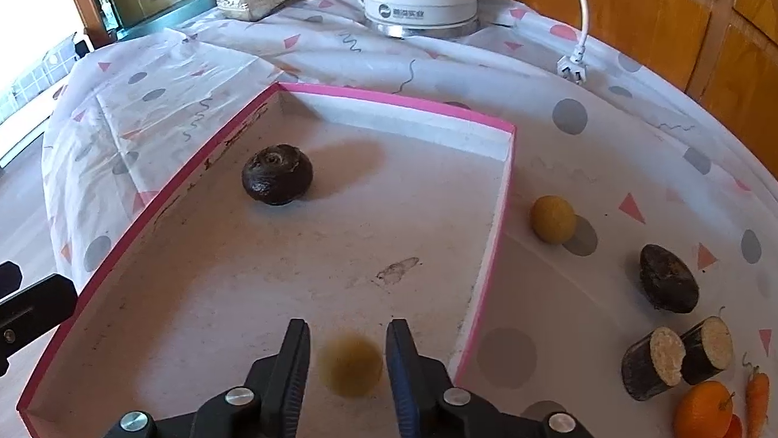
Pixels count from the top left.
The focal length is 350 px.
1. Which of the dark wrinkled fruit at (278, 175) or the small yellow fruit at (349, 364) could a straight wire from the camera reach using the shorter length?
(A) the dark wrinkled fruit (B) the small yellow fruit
B
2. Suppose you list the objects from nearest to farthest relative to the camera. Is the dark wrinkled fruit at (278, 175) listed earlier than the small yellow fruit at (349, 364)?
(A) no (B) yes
A
